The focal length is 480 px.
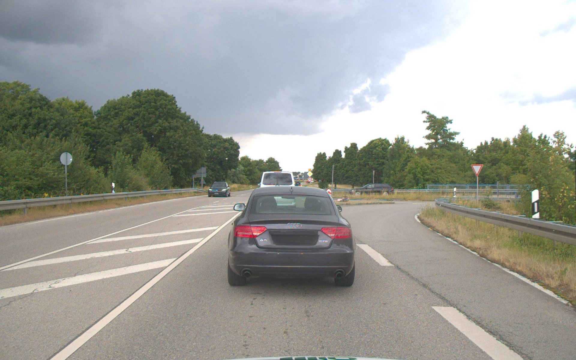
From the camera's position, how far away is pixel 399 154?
7733cm

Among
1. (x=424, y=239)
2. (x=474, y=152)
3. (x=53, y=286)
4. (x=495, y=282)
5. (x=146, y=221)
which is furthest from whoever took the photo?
(x=474, y=152)

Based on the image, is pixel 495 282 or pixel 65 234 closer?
pixel 495 282

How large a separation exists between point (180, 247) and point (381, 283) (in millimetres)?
5472

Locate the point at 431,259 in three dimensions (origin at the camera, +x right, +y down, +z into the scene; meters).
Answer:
(2.72, 1.55, 9.49)

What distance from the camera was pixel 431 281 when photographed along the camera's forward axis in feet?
24.4

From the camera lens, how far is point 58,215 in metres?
19.6

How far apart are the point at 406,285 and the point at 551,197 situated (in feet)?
66.9

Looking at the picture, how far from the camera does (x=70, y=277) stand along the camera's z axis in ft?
24.8

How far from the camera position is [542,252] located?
9170 millimetres

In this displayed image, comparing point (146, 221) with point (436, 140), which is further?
point (436, 140)

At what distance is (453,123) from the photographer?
61.1 metres

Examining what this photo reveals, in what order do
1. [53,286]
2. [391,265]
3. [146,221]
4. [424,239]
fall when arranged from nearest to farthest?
[53,286]
[391,265]
[424,239]
[146,221]

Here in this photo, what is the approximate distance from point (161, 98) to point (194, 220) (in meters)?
43.0

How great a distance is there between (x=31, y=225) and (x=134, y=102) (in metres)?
45.5

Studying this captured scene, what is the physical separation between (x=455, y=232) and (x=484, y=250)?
3619 millimetres

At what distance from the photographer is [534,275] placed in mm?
7706

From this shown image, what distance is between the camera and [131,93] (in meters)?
60.7

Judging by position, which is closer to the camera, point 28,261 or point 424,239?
point 28,261

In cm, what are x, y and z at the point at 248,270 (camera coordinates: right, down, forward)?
(-55, 111, 601)

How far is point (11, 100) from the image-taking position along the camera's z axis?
6007 cm

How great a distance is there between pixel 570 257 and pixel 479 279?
1810mm

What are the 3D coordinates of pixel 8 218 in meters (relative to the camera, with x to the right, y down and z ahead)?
(-10.08, 1.41, 17.16)
